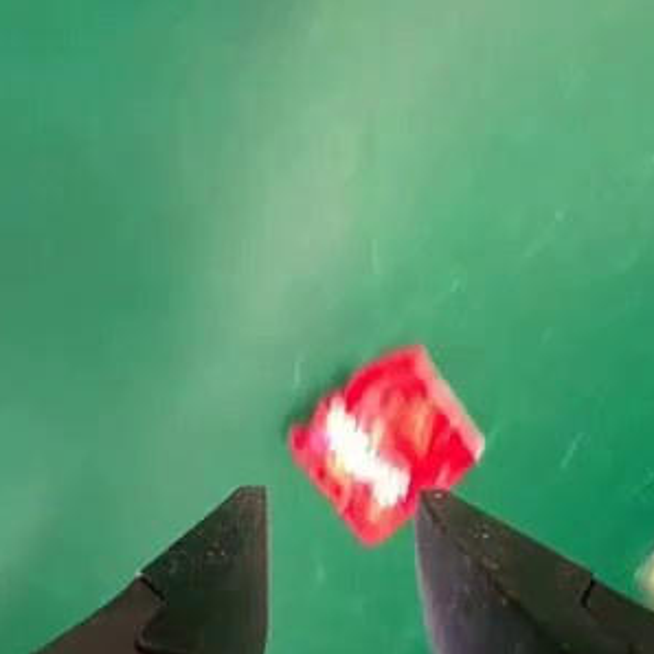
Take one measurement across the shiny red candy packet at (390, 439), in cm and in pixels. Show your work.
True size ≈ 7.7 cm
Edge pixels: (323, 493), (450, 392)
Size in the image = √((450 - 323)² + (493 - 392)²) = 162 px
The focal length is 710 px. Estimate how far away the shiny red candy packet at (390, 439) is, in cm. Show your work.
Distance = focal length × true size / size in the image = 710 × 7.7 / 162 = 33.7 cm
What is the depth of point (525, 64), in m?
0.308
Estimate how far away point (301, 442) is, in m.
0.325
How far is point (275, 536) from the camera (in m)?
0.340
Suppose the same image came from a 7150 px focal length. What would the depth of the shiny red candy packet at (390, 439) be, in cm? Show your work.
Distance = focal length × true size / size in the image = 7150 × 7.7 / 162 = 339.8 cm
